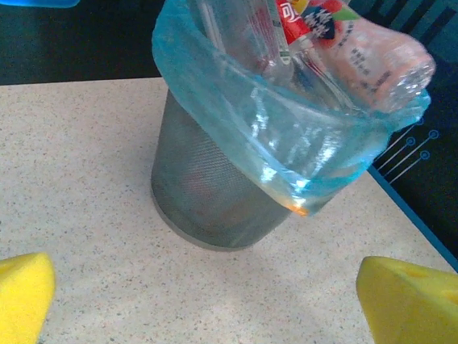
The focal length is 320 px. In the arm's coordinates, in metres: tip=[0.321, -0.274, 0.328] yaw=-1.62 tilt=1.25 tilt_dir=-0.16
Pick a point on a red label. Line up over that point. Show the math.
Red label: at (295, 27)
Where the gripper would land: below the picture
Error right in the picture ≈ 0.103 m
Error up in the picture ≈ 0.276 m
Picture right, in the arm's axes = (cos(yaw), sin(yaw)) = (cos(-1.62), sin(-1.62)) = (-0.049, -0.999)
Picture up, in the arm's axes = (-sin(yaw), cos(yaw)) = (0.999, -0.049)
Move = error right * picture right + error up * picture up = 0.103 * (-0.049, -0.999) + 0.276 * (0.999, -0.049) = (0.271, -0.116) m
New position = tip + move = (0.321, -0.274) + (0.271, -0.116) = (0.592, -0.390) m
Length of the move = sqrt(0.271^2 + (-0.116)^2) = 0.295 m
Lined up to begin with (within 0.02 m)? 0.295 >= 0.02, so no
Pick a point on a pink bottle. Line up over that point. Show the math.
Pink bottle: at (385, 68)
Where the gripper would land: below the picture
Error right in the picture ≈ 0.172 m
Error up in the picture ≈ 0.213 m
Picture right, in the arm's axes = (cos(yaw), sin(yaw)) = (cos(-1.62), sin(-1.62)) = (-0.049, -0.999)
Picture up, in the arm's axes = (-sin(yaw), cos(yaw)) = (0.999, -0.049)
Move = error right * picture right + error up * picture up = 0.172 * (-0.049, -0.999) + 0.213 * (0.999, -0.049) = (0.204, -0.182) m
New position = tip + move = (0.321, -0.274) + (0.204, -0.182) = (0.525, -0.456) m
Length of the move = sqrt(0.204^2 + (-0.182)^2) = 0.273 m
Lined up to begin with (within 0.02 m)? 0.273 >= 0.02, so no
